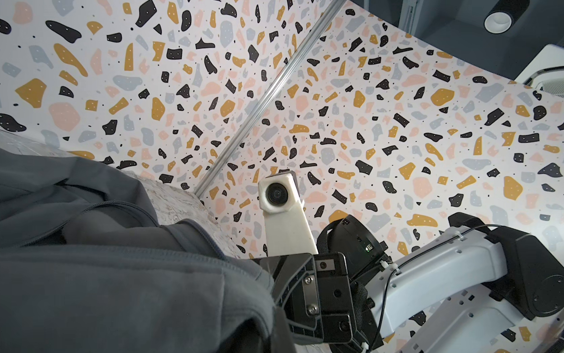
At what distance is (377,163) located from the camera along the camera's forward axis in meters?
0.80

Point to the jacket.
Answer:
[86, 297]

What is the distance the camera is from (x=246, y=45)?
74.3cm

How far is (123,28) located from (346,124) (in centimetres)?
70.0

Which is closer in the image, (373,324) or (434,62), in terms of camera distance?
(373,324)

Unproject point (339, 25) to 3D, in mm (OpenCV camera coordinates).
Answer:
(216, -541, 944)

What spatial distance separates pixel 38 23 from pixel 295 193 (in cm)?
55.0

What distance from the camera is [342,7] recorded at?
954 millimetres

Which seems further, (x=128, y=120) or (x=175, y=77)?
(x=175, y=77)

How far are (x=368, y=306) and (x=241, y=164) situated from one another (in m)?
0.73

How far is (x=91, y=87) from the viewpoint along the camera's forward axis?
48.6cm

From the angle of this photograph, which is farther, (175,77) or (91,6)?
(175,77)

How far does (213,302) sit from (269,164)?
0.82 meters

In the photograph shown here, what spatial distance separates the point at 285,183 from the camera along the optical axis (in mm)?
209

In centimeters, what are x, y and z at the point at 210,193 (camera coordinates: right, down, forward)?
(-30.6, 7.1, 92.0)

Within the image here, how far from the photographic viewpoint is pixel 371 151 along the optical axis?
0.82 m

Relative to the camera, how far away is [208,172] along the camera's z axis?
92.1cm

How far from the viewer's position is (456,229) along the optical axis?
1.075 feet
